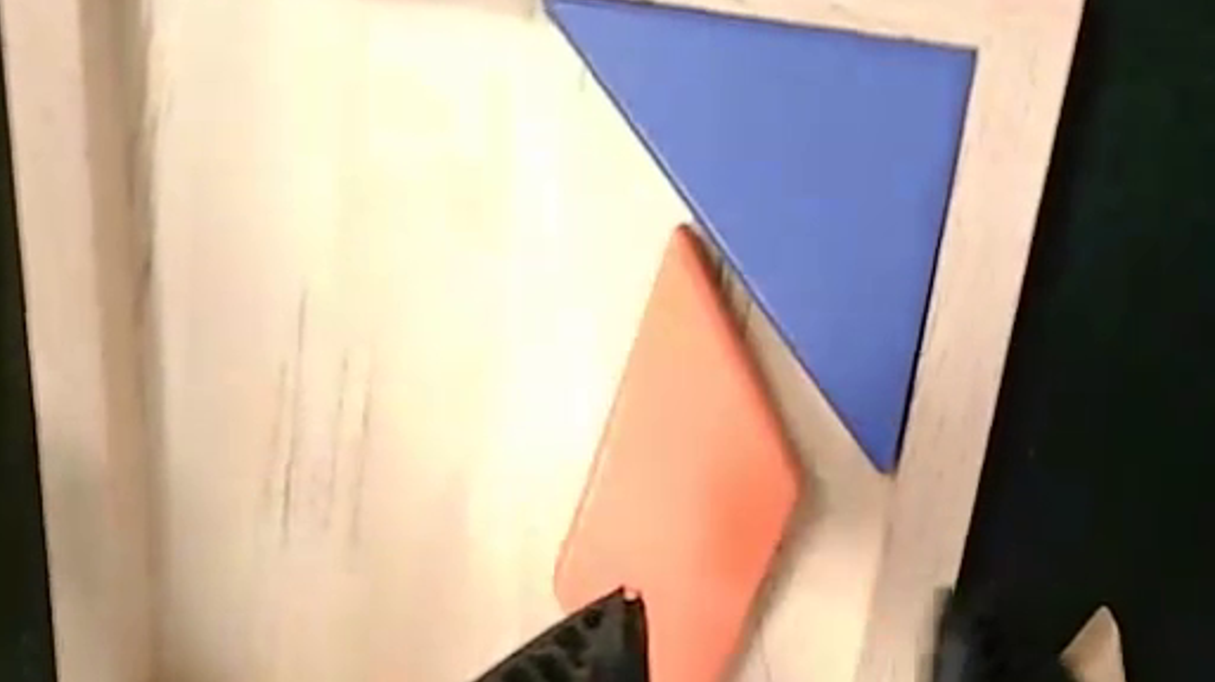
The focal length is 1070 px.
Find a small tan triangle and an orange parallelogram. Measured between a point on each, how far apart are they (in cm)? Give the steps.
Small tan triangle: at (1095, 659), depth: about 15.3 cm
Orange parallelogram: at (688, 503), depth: about 15.1 cm
Difference in the image plane: about 6.2 cm
Depth difference = 15.3 - 15.1 = 0.2 cm
Straight-line distance = sqrt(difference in the image plane^2 + depth difference^2) = sqrt(6.2^2 + 0.2^2) = 6.2 cm
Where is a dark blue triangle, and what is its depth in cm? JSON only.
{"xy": [804, 148], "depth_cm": 13.5}
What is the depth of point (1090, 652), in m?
0.153
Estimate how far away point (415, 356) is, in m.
0.155
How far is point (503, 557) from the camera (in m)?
0.163
